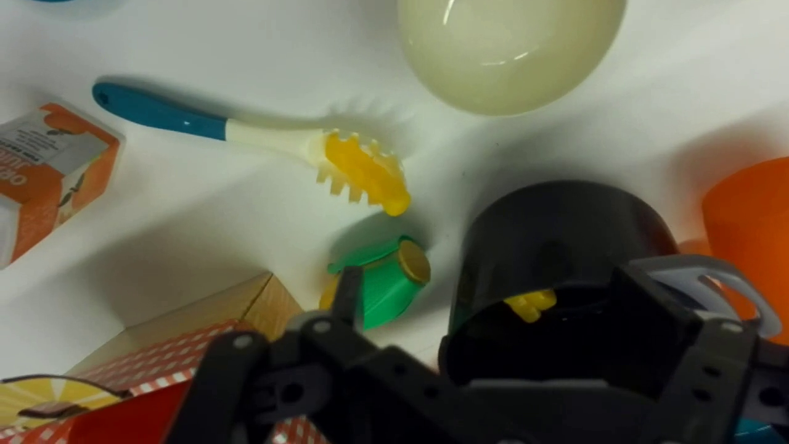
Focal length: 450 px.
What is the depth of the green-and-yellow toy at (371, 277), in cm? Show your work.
Physical span ≈ 4.4 cm
Edges: (361, 249), (387, 322)
Span in the image = sqrt((387 - 361)^2 + (322 - 249)^2) = 77 px
Depth = focal length * physical span / span in the image = 450 * 4.4 / 77 = 25.7 cm
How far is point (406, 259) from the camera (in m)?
0.248
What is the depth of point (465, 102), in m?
0.190
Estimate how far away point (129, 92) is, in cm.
22.9
